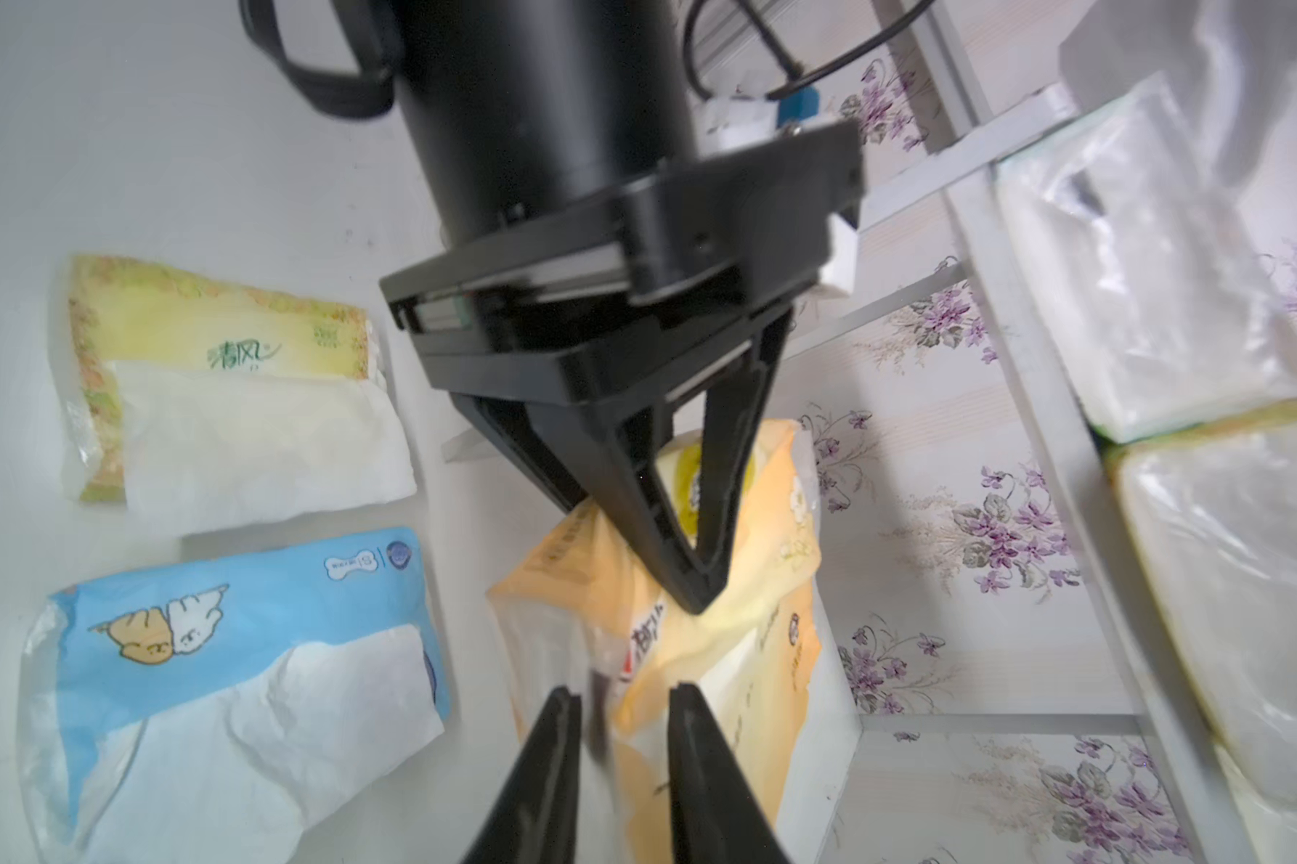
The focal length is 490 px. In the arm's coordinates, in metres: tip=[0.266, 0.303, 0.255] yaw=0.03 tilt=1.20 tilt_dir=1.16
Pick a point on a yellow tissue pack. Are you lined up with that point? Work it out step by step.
Yellow tissue pack: pixel (581, 609)
Where the gripper would land if lowered vertically: (595, 712)
Error right in the image ≈ -0.006 m
Error up in the image ≈ 0.018 m
Image right, in the arm's axes = (cos(yaw), sin(yaw)) = (cos(0.03), sin(0.03)) = (1.000, 0.030)
Image up, in the arm's axes = (-sin(yaw), cos(yaw)) = (-0.030, 1.000)
Move = error right × image right + error up × image up = -0.006 × (1.000, 0.030) + 0.018 × (-0.030, 1.000) = (-0.007, 0.018) m
New position = tip + move = (0.266, 0.303) + (-0.007, 0.018) = (0.259, 0.321) m
Distance to move = √((-0.007)² + 0.018²) = 0.019 m
Lined up (within 0.02 m)? 0.019 < 0.02, so yes
